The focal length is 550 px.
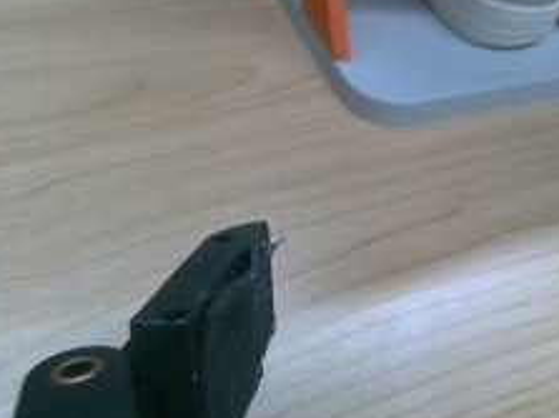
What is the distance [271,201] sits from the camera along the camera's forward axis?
7.62 inches

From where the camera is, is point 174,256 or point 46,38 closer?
point 174,256

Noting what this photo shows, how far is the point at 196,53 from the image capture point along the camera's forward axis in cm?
24.0

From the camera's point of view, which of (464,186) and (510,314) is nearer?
(510,314)

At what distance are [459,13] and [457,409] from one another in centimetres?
18.1

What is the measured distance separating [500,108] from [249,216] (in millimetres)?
127

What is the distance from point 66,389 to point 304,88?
0.183m

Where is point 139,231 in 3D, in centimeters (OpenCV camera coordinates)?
(-4.3, 0.7, 18.3)

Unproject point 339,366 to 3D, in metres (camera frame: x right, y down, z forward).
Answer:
(0.018, 0.046, 0.157)

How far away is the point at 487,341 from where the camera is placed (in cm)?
16.3

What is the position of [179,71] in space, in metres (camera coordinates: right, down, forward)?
(-0.039, -0.055, 0.232)

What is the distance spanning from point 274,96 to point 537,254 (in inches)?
4.76

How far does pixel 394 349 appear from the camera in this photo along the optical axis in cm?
16.0

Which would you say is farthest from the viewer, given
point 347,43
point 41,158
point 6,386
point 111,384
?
point 347,43

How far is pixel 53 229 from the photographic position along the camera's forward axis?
0.596 ft

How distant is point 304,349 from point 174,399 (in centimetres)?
9.1

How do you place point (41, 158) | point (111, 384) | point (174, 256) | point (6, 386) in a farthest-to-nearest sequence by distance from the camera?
point (41, 158)
point (174, 256)
point (6, 386)
point (111, 384)

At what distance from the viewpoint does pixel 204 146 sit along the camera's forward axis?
208 mm

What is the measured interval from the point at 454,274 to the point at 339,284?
40 millimetres

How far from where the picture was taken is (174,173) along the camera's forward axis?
0.198 m

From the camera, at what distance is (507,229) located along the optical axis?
192 millimetres

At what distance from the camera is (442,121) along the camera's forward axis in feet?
0.741

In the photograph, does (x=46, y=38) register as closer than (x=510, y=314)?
No
